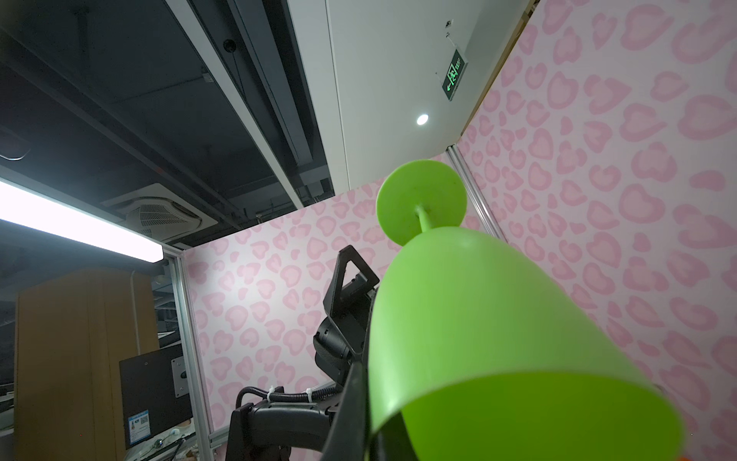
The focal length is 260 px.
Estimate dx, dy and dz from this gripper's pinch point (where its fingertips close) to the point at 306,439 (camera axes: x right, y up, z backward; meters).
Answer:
(-0.082, -0.221, -0.266)

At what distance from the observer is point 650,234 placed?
1.570ft

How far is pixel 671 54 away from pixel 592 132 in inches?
5.88

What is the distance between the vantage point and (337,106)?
2.140 meters

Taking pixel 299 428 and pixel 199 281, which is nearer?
pixel 299 428

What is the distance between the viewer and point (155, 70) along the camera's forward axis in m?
2.137

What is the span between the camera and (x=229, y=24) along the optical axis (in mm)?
2057

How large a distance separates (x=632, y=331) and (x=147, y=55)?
3.130 metres

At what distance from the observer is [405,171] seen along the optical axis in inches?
7.79

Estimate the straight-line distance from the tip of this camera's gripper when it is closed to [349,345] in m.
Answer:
0.169

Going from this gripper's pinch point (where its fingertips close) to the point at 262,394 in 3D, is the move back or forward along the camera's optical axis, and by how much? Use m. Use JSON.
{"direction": "forward", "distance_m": 0.359}

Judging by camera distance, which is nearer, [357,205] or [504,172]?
[504,172]

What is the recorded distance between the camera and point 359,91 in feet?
6.802

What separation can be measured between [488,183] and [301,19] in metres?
1.418

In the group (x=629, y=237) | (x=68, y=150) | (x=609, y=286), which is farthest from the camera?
(x=68, y=150)

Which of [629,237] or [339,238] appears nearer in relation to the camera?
[629,237]

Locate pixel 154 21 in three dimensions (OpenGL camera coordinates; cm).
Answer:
(-155.2, 144.4, -188.3)

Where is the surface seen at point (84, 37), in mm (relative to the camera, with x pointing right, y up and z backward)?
(-1927, 1246, -1760)

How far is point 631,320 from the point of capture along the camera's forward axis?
55.6 cm

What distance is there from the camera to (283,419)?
383 millimetres

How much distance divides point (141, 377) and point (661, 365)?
4.376ft

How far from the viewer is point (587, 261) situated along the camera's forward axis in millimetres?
615

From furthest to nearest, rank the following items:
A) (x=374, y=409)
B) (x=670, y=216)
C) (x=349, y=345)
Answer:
1. (x=670, y=216)
2. (x=349, y=345)
3. (x=374, y=409)

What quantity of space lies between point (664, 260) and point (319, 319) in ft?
2.660

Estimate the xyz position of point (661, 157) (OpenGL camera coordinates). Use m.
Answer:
(0.496, 0.118, -0.432)

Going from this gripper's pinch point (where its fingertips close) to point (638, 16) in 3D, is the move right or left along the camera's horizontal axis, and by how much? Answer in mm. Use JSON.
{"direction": "right", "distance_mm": 433}

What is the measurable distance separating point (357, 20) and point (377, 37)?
0.621 feet
